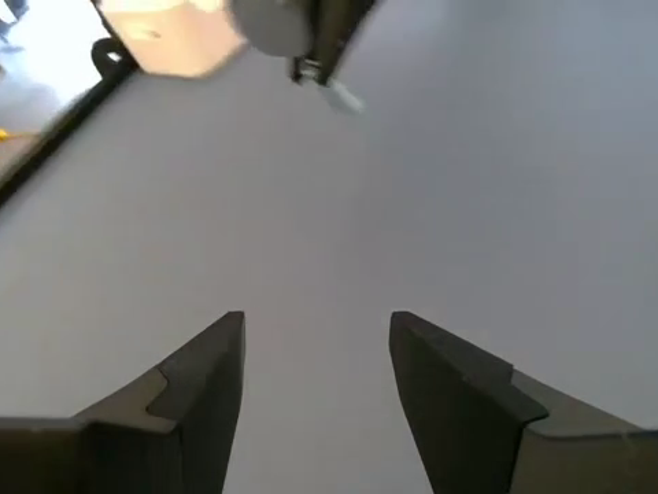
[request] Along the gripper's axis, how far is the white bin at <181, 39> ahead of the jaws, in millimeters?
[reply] 404 mm
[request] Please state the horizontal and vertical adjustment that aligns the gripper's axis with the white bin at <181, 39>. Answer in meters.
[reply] left by 0.108 m / up by 0.106 m
